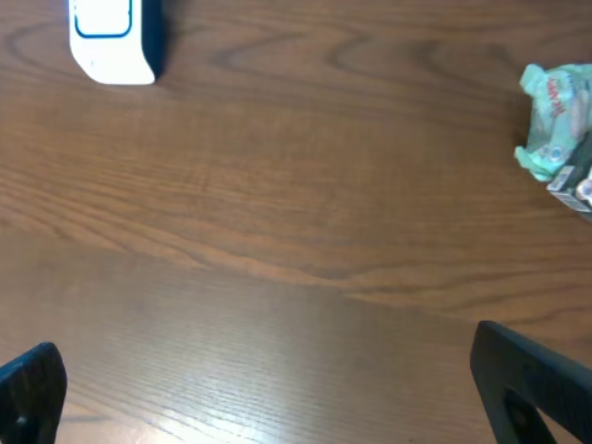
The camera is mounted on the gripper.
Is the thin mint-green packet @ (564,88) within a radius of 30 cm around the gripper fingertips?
nope
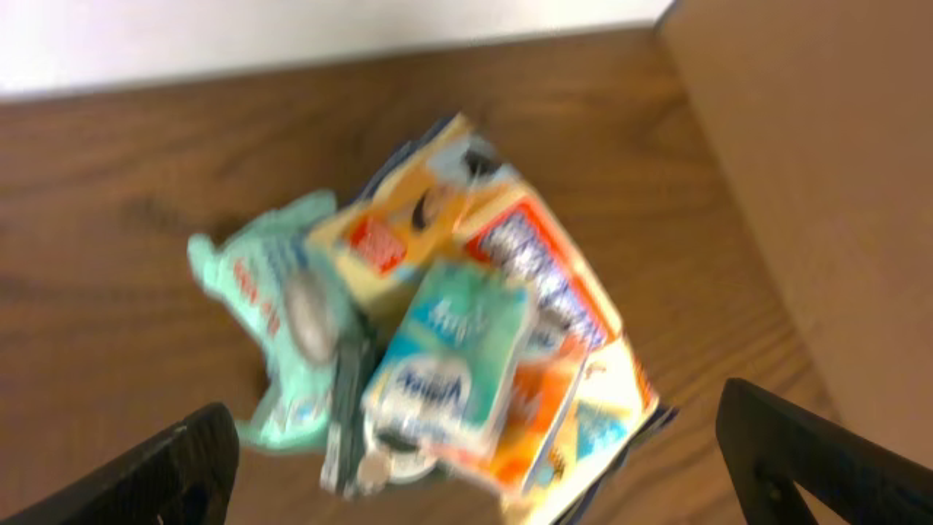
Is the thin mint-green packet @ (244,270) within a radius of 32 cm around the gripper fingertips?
yep
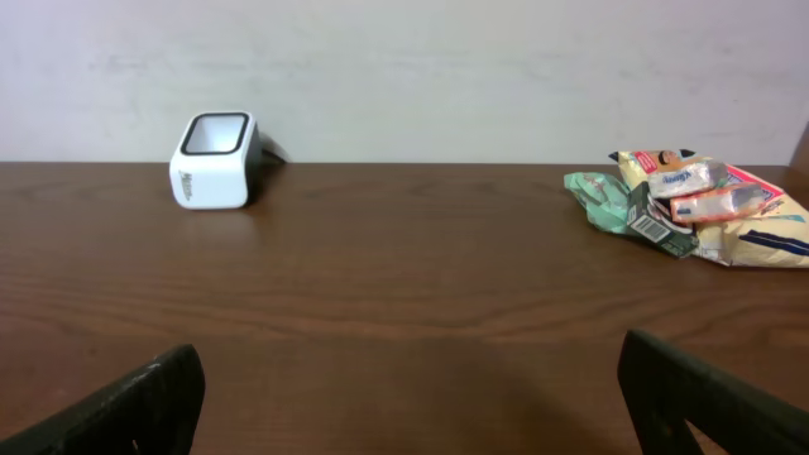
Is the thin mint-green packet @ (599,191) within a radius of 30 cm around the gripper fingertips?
nope
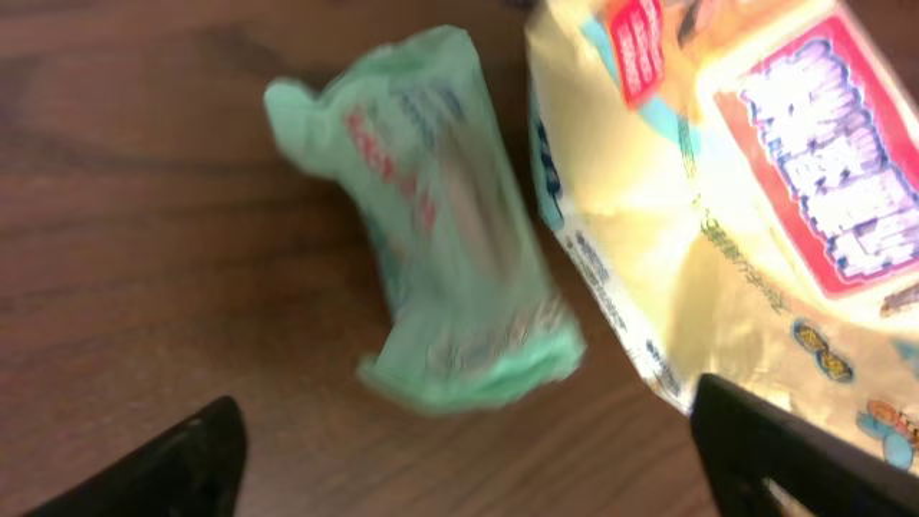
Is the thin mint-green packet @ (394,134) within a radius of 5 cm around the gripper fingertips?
nope
